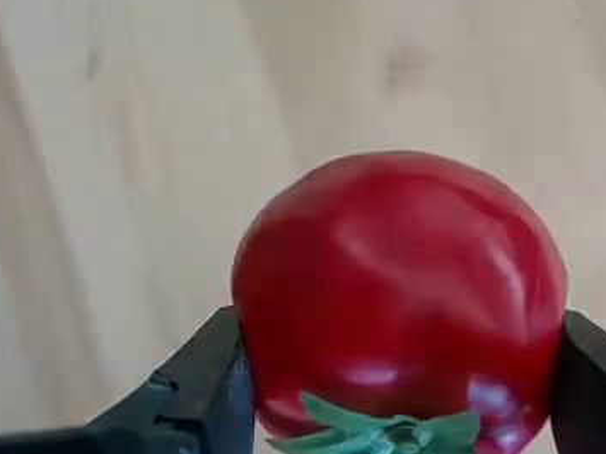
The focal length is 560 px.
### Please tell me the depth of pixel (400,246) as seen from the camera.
0.084 m

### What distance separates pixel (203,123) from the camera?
0.223 m

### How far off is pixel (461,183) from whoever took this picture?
0.088 m

